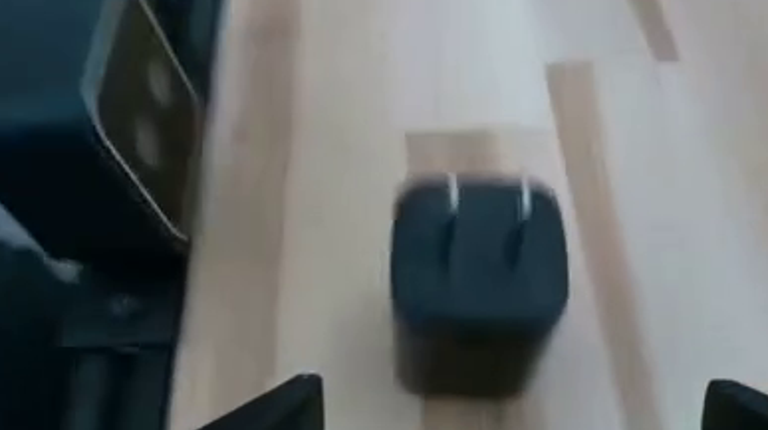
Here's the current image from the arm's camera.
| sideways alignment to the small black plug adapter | 0.7 cm left. |
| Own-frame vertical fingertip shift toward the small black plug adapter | Up. |
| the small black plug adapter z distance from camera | 11.3 cm. |
